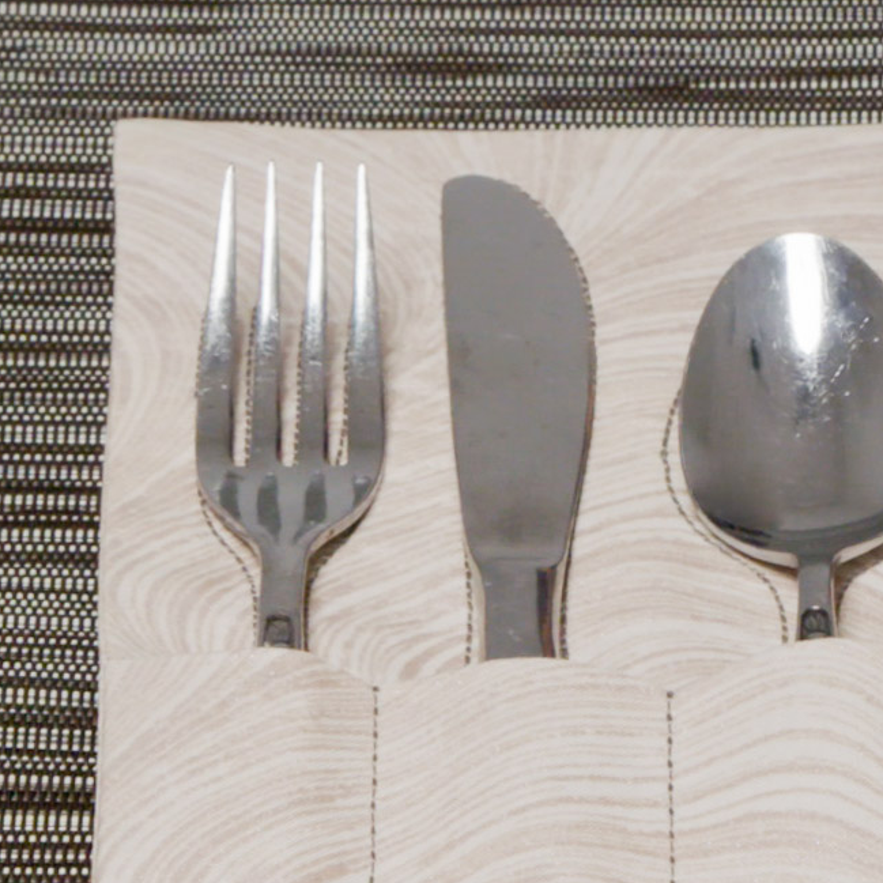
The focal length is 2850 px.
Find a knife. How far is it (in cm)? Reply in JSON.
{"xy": [514, 404], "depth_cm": 43.6}
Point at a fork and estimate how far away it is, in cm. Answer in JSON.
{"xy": [265, 467], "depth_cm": 43.1}
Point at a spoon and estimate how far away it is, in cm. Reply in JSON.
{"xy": [806, 417], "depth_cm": 42.6}
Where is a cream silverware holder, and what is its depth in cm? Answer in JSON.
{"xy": [595, 810], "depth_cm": 39.4}
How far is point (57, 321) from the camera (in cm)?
46.4
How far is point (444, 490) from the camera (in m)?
0.43
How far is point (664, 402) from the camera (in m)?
0.44
